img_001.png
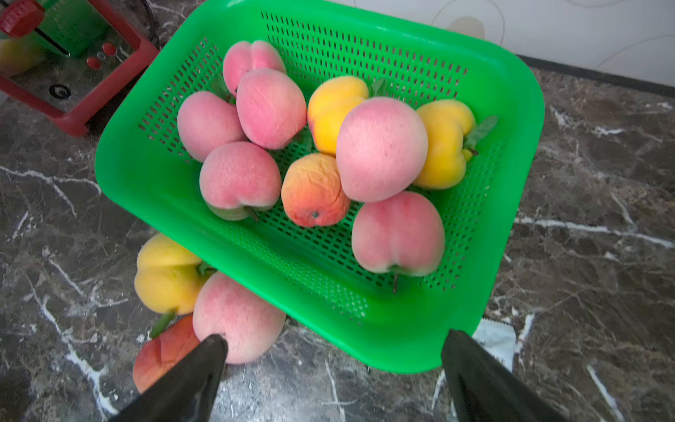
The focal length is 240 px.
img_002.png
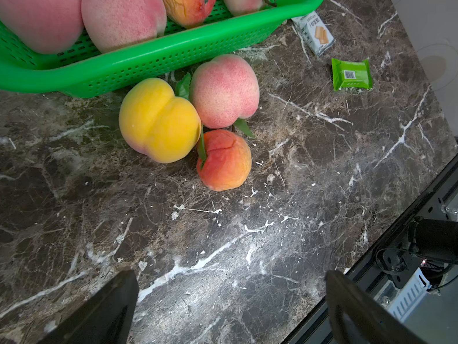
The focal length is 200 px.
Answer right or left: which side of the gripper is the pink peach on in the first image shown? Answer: left
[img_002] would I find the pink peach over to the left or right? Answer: left
